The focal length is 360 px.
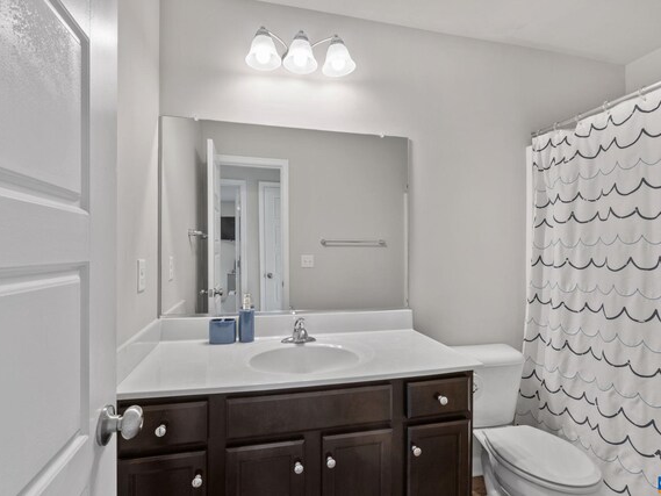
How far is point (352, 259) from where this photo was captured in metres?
1.78

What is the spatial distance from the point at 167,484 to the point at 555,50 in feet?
8.99

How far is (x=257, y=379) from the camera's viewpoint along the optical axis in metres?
1.11

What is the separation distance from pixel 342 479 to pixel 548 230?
62.0 inches

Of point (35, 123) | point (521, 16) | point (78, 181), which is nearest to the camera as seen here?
point (35, 123)

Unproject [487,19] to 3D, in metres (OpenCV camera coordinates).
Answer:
(0.78, -1.14, 1.80)

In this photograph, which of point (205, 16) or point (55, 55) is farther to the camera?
point (205, 16)

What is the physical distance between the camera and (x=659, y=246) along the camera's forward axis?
1397 millimetres

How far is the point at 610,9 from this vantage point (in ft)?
5.69

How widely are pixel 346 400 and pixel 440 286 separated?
971 mm

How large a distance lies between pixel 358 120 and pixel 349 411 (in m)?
1.34

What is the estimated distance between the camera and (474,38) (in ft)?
6.45

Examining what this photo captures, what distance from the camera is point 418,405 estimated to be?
4.01ft

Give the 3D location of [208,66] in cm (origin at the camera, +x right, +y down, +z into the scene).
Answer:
(-55, -82, 161)

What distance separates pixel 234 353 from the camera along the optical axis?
1.37 meters

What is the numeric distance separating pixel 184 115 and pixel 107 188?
105 centimetres

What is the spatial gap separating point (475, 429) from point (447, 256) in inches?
33.7

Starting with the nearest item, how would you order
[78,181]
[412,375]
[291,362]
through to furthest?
[78,181] → [412,375] → [291,362]

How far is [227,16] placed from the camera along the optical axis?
1631 mm

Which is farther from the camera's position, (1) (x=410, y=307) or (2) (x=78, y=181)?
(1) (x=410, y=307)

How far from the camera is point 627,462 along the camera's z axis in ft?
4.92

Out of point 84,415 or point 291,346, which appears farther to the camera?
point 291,346

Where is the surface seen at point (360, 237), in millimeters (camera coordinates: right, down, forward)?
(150, -52, 1793)
